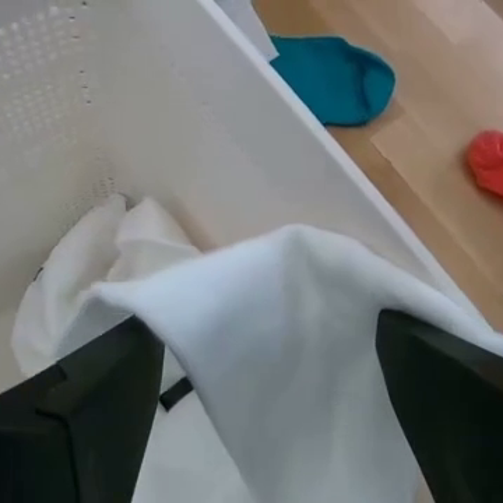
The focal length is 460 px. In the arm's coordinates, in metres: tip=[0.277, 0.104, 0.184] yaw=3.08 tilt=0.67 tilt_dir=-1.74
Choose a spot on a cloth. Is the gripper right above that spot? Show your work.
Cloth: at (340, 77)
Spot straight below the gripper: (226, 371)
Gap right in the image ≈ 0.094 m
Gap up in the image ≈ 0.238 m
Image right, in the arm's axes = (cos(yaw), sin(yaw)) = (cos(3.08), sin(3.08)) = (-0.998, 0.062)
Image up, in the arm's axes = (-sin(yaw), cos(yaw)) = (-0.062, -0.998)
Move = gap right × image right + gap up × image up = 0.094 × (-0.998, 0.062) + 0.238 × (-0.062, -0.998) = (-0.109, -0.232) m
Goal = tip + move = (0.277, 0.104) + (-0.109, -0.232) = (0.168, -0.128) m
Length of the move = √((-0.109)² + (-0.232)²) = 0.256 m
Lined up (within 0.02 m)? 0.256 ≥ 0.02, so no
